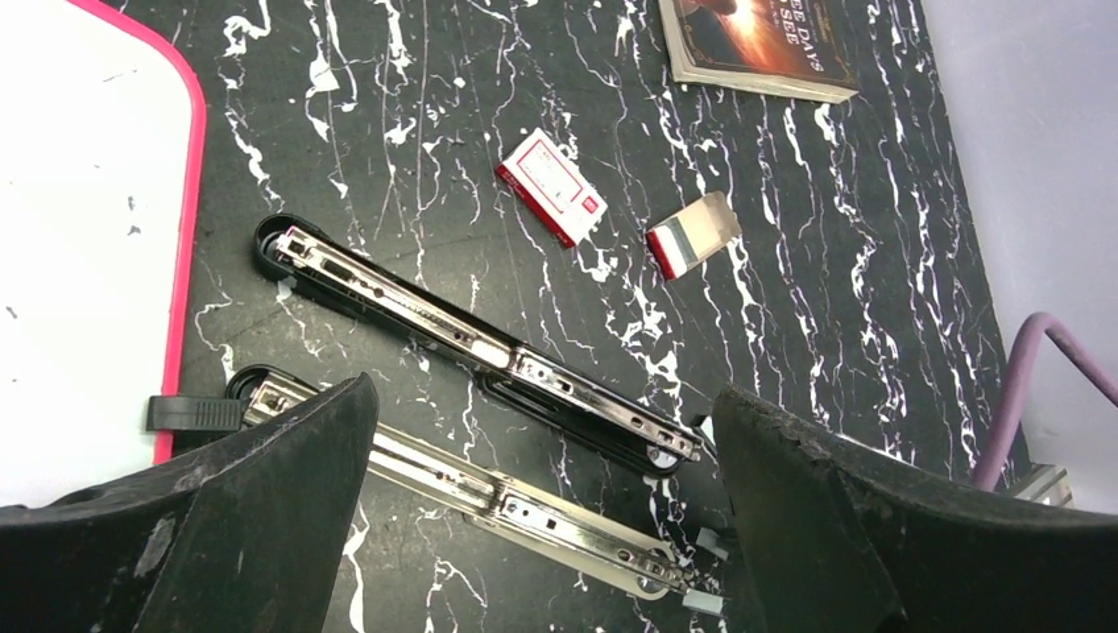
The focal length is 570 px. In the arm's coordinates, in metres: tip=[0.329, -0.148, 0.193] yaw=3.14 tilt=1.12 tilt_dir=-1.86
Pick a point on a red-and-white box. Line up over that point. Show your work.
Red-and-white box: at (545, 178)
Where the gripper would land: (375, 401)
Offset right in the image ≈ 0.095 m
Offset up in the image ≈ 0.139 m
Image right, in the arm's axes = (cos(yaw), sin(yaw)) = (cos(3.14), sin(3.14)) = (-1.000, 0.002)
Image up, in the arm's axes = (-sin(yaw), cos(yaw)) = (-0.002, -1.000)
Move = offset right · image right + offset up · image up = 0.095 · (-1.000, 0.002) + 0.139 · (-0.002, -1.000) = (-0.095, -0.139) m
Goal = tip + move = (0.329, -0.148) + (-0.095, -0.139) = (0.234, -0.287) m
Length of the move = √((-0.095)² + (-0.139)²) = 0.168 m
Lined up to begin with (within 0.02 m)? 0.168 ≥ 0.02, so no
